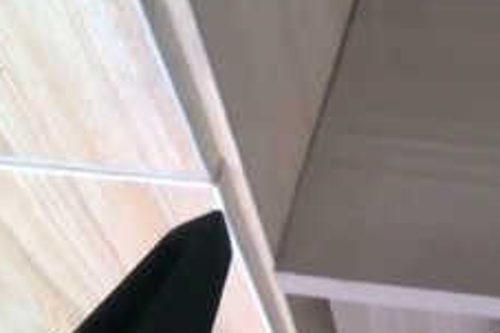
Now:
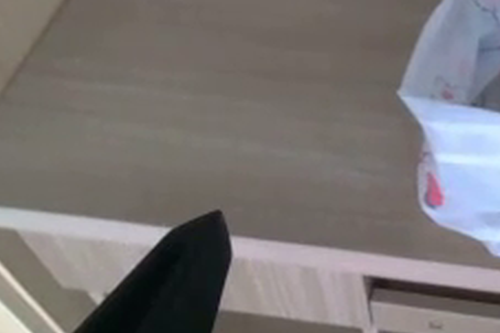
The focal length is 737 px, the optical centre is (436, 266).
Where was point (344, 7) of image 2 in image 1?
out of view
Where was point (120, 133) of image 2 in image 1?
[450, 196]
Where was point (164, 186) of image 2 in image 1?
out of view
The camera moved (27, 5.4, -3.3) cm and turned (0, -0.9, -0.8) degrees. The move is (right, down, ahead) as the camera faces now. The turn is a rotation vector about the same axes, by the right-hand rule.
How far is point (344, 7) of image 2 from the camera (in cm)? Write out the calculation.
Same point in image 1: out of view, so can't triangulate
Estimated depth ≈ 66.4 cm
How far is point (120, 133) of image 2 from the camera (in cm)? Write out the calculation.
Same point in image 1: (450, 196)
Lens distortion: small
With the camera's turn undone = (450, 196) rotated by (0, 0.9, 0.8) degrees = (463, 196)
Disparity in x = 463 - 120 = 343 px
Pixels from centre = 463 - 436 = 27 px
Depth = (focal length * move right - pixels from centre * move ahead) / disparity = (737 * 27 - 27 * (-3.3)) / 343 = (19899 - (-89.1)) / 343 = 19988.1 / 343 = 58.3 cm
